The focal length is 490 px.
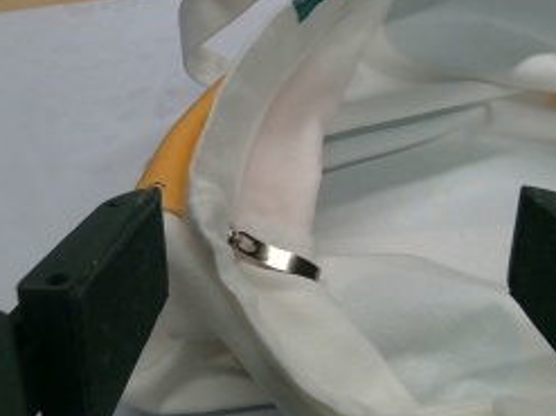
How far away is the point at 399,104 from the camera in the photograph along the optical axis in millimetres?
247

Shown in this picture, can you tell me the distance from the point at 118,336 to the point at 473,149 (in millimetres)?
235

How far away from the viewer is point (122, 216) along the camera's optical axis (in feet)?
0.284

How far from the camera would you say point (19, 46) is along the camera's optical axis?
13.88 inches

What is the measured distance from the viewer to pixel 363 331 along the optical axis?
16.7cm

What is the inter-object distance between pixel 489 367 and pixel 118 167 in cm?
20.1

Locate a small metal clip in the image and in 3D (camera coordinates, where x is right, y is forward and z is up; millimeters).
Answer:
(271, 255), at (-2, 165, -16)

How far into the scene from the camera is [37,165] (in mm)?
266

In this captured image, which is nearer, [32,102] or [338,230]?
[338,230]

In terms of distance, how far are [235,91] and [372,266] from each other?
0.079 metres

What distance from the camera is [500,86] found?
250 millimetres

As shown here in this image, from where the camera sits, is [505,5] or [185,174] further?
[505,5]

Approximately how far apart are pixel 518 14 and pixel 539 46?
19 mm

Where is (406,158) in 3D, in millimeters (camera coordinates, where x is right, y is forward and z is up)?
(70, 262, 27)

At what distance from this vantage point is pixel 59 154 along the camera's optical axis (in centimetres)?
27.1

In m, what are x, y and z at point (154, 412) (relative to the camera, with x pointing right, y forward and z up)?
(-0.042, 0.170, -0.070)

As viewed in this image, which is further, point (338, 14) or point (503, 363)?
point (338, 14)

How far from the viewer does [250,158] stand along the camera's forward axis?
0.596 ft
